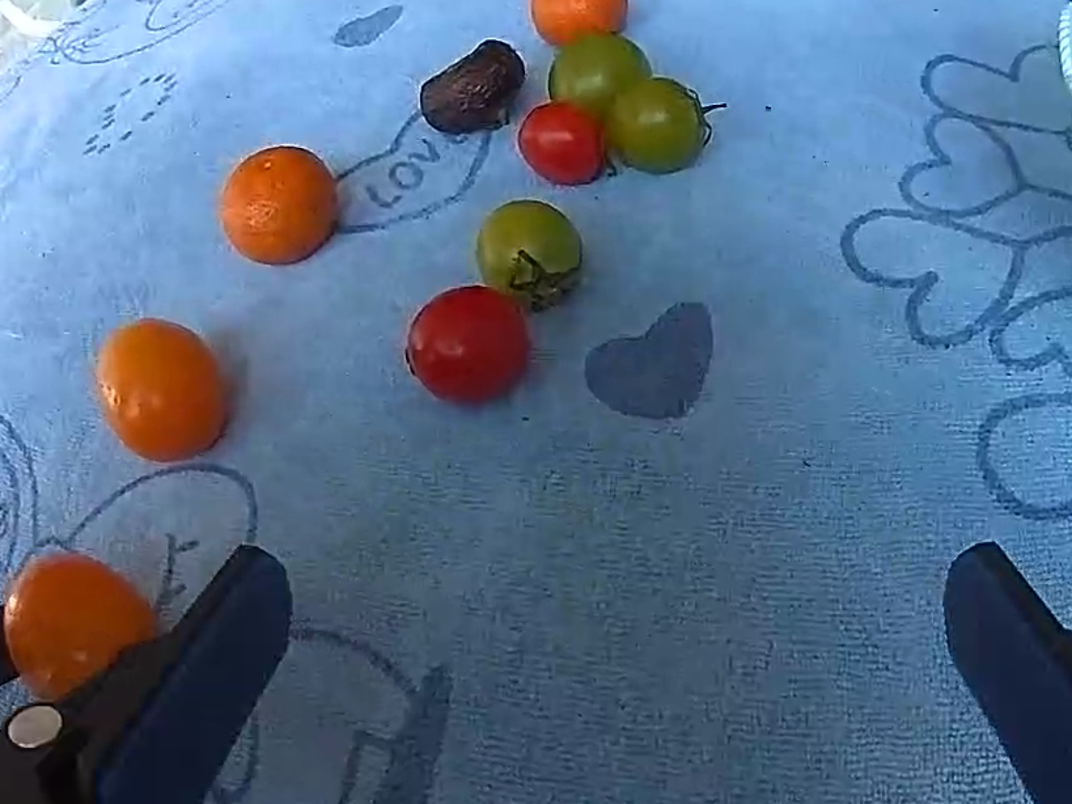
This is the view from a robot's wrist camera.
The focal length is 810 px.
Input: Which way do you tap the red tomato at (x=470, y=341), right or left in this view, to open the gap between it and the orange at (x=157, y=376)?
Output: right
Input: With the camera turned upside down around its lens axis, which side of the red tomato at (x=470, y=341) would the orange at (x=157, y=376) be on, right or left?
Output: right
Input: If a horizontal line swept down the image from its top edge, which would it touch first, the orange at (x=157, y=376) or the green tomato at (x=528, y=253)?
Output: the green tomato
